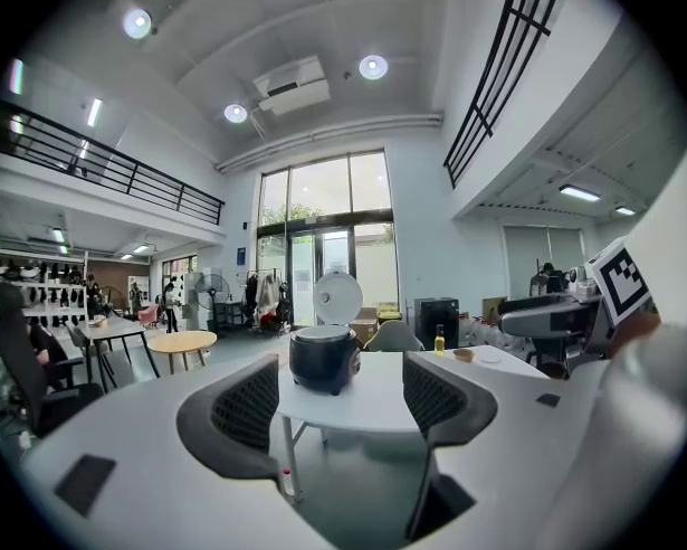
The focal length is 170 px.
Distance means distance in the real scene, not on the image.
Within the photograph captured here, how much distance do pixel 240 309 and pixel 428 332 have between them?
193.33 inches

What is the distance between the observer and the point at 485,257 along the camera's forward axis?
10.866 ft

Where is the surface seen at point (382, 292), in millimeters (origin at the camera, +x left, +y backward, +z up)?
(-971, -4150, -433)

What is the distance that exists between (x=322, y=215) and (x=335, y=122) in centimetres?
281.8

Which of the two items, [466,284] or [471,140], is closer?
[471,140]

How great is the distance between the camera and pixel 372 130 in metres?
3.85

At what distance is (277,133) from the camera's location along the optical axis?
4.34 meters

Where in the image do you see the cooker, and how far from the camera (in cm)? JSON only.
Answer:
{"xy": [323, 356], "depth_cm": 60.8}

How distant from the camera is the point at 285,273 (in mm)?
4759

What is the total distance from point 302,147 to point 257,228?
2.97m

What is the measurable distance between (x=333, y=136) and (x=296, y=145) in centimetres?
115.4

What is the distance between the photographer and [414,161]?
379.7cm

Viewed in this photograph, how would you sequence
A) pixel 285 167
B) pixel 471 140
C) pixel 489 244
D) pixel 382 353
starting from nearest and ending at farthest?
pixel 382 353 → pixel 471 140 → pixel 489 244 → pixel 285 167

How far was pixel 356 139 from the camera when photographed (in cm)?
414.1

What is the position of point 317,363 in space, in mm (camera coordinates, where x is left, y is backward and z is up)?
(98, -599, -337)

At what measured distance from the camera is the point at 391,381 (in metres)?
0.68

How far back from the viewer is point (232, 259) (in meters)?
4.97

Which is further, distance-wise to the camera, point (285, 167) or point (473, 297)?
point (285, 167)
